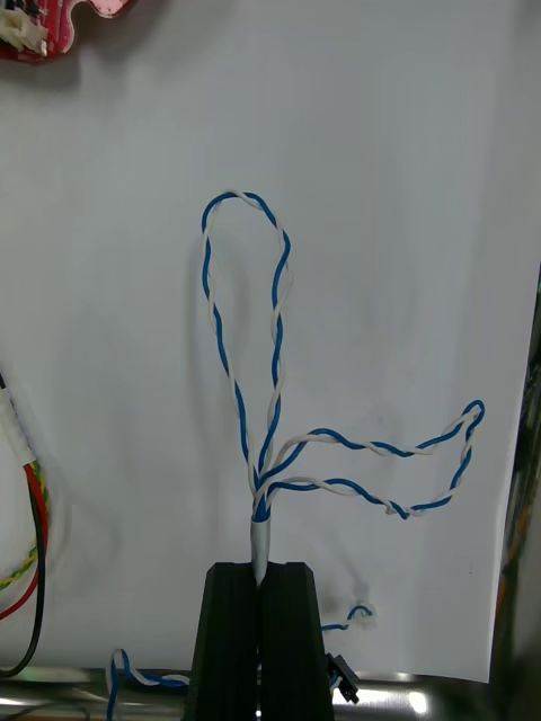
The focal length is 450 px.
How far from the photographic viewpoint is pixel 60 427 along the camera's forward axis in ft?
0.449

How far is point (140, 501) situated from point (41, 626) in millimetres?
59

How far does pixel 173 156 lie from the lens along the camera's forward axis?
0.123 m

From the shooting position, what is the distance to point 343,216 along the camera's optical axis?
12.7 cm

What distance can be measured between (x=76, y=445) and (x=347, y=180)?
114mm

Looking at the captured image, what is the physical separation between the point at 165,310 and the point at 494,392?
105 mm

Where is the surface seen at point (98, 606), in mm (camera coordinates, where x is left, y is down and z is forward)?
(55, 84, 149)

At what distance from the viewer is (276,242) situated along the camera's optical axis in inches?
5.05

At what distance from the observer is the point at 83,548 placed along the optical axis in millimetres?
145

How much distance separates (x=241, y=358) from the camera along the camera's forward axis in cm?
13.4

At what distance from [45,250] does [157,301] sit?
0.035 meters

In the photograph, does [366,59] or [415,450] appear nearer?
[366,59]

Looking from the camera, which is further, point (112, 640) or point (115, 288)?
point (112, 640)

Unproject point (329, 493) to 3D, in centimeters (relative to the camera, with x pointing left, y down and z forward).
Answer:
(-2.2, 4.3, 14.3)

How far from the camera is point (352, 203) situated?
127 mm

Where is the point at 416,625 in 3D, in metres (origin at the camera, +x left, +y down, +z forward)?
(-0.054, 0.093, 0.153)

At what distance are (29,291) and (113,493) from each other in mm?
67

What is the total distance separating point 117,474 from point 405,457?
0.091 metres

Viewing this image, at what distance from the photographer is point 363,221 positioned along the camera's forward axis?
128 mm

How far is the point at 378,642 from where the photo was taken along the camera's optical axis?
0.154 metres

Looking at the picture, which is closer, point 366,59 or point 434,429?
point 366,59
